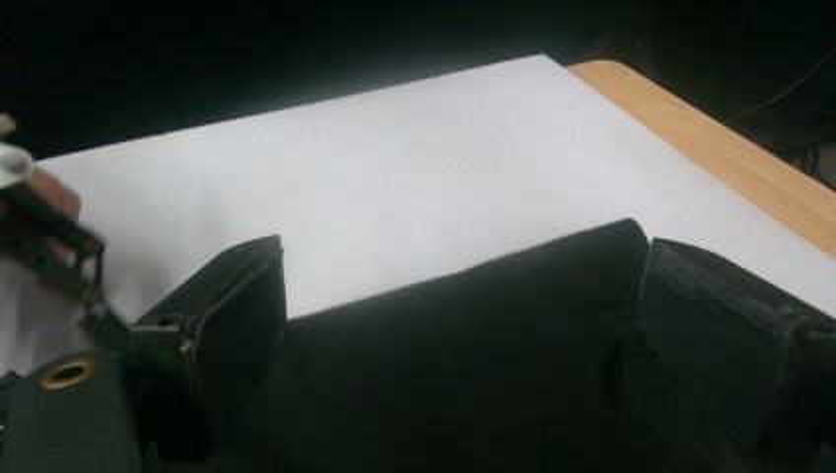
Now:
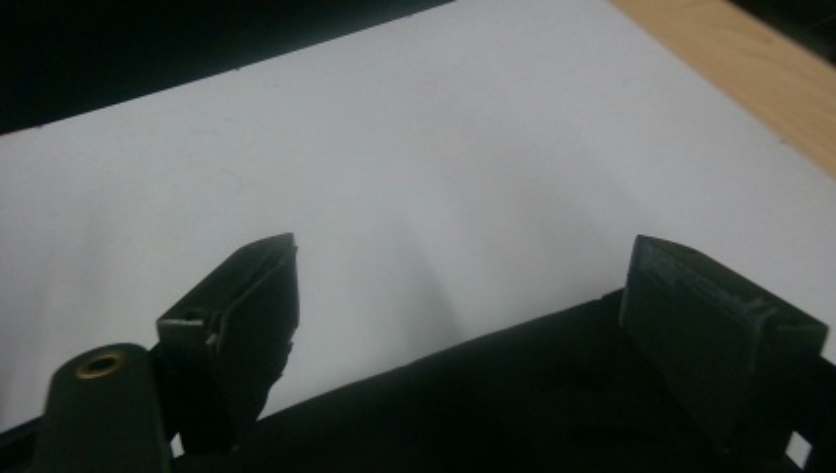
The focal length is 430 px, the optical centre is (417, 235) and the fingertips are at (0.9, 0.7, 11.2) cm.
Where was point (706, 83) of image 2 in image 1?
[644, 128]
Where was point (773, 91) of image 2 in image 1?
[689, 138]
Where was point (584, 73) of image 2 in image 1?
[562, 118]
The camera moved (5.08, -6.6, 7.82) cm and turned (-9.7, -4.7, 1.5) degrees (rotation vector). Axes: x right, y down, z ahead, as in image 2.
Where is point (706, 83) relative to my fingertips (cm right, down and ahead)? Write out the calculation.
Same point in image 1: (644, 128)
Lens distortion: small
Corrected for the turn = (644, 128) rotated by (9.7, 4.7, -1.5) degrees = (703, 31)
Parallax in y = 31 - 83 = -52 px
Pixels from centre = 31 - 235 = -204 px
Depth = (focal length × move down - pixels from centre × move ahead) / parallax = (430 × (-6.6) - (-204) × 7.82) / (-52) = (-2838 - (-1595.28)) / (-52) = -1242.72 / (-52) = 23.9 cm
Right of the camera ≈ 16.3 cm
Down from the camera ≈ -8.5 cm
Offset = (right, down, depth) - fingertips = (16.3, -8.5, 23.9) - (0.9, 0.7, 11.2) = (15.4, -9.2, 12.7) cm
If I closed now, would that point be between the fingertips? no
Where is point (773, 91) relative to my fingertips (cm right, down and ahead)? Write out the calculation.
Same point in image 1: (689, 138)
Lens distortion: small
Corrected for the turn = (689, 138) rotated by (9.7, 4.7, -1.5) degrees = (756, 40)
Parallax in y = 40 - 91 = -51 px
Pixels from centre = 40 - 235 = -195 px
Depth = (focal length × move down - pixels from centre × move ahead) / parallax = (430 × (-6.6) - (-195) × 7.82) / (-51) = (-2838 - (-1524.9)) / (-51) = -1313.1 / (-51) = 25.7 cm
Right of the camera ≈ 21.5 cm
Down from the camera ≈ -8.7 cm
Offset = (right, down, depth) - fingertips = (21.5, -8.7, 25.7) - (0.9, 0.7, 11.2) = (20.6, -9.4, 14.5) cm
If I closed now, would that point be between the fingertips? no
